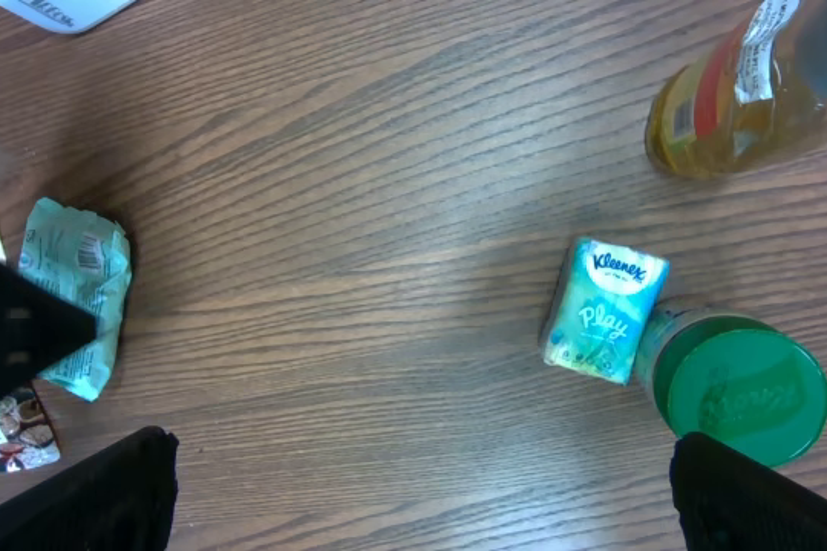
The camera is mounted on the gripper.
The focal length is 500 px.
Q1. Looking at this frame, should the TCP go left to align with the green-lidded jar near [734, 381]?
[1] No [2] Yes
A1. [1] No

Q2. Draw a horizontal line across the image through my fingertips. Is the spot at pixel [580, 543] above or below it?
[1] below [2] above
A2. [1] below

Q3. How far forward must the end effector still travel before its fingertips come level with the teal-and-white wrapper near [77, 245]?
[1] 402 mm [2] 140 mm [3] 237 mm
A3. [3] 237 mm

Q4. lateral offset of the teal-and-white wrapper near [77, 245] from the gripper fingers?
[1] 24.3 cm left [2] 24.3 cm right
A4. [1] 24.3 cm left

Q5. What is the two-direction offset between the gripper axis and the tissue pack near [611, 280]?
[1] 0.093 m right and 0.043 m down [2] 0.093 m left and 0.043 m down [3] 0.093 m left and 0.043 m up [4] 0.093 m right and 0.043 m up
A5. [1] 0.093 m right and 0.043 m down

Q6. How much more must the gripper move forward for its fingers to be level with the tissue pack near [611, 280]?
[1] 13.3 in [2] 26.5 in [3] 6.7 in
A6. [3] 6.7 in

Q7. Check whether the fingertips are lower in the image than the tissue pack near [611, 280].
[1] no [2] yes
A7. [2] yes

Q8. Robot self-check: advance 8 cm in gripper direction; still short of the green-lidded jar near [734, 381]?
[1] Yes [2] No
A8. [1] Yes

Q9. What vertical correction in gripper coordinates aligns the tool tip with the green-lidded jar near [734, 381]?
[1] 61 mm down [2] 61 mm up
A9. [1] 61 mm down

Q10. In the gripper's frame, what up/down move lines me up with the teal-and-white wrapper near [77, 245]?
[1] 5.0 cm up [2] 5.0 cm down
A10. [2] 5.0 cm down

